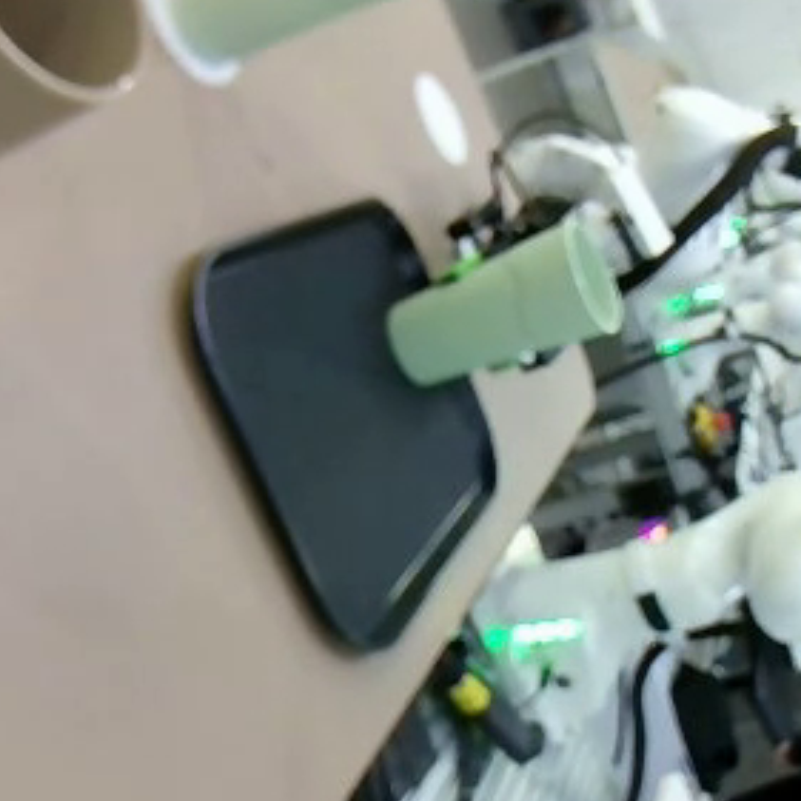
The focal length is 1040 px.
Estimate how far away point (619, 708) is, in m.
1.414
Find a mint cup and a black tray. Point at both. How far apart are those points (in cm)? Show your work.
Mint cup: at (543, 295), depth ≈ 74.6 cm
Black tray: at (371, 466), depth ≈ 71.0 cm
Gap in the image plane ≈ 17.3 cm
Depth gap = 74.6 - 71.0 = 3.6 cm
Straight-line distance = √(gap in the image plane² + depth gap²) = √(17.3² + 3.6²) = 17.7 cm
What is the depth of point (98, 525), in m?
0.460
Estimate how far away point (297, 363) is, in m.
0.650
